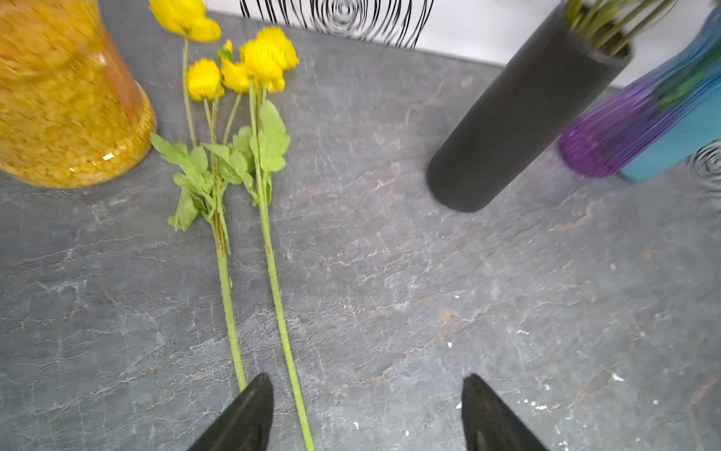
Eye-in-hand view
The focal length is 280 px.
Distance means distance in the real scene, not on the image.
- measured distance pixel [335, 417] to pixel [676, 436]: 41.9 cm
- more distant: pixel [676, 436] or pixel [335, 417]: Pixel [676, 436]
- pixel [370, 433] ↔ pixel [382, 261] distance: 15.8 cm
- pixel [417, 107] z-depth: 44.2 cm
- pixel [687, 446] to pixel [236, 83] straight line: 68.6 cm
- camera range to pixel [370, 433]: 25.9 cm
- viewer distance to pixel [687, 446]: 32.4 cm
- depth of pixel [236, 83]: 34.6 cm
